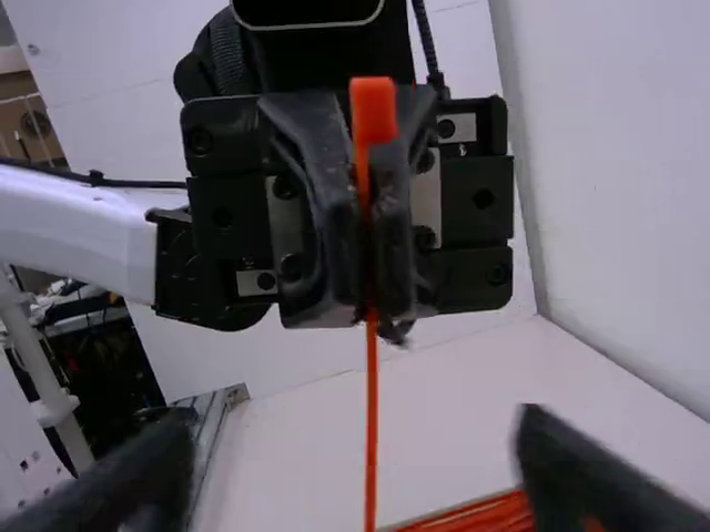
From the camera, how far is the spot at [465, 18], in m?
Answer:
From the viewpoint of this photo, the spot at [465, 18] is 0.752 m away.
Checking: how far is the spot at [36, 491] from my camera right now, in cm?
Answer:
In camera coordinates, the spot at [36, 491] has a depth of 32.8 cm.
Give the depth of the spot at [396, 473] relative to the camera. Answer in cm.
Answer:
In this image, the depth of the spot at [396, 473] is roughly 57.3 cm.
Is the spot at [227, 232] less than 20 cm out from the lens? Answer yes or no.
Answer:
Yes.
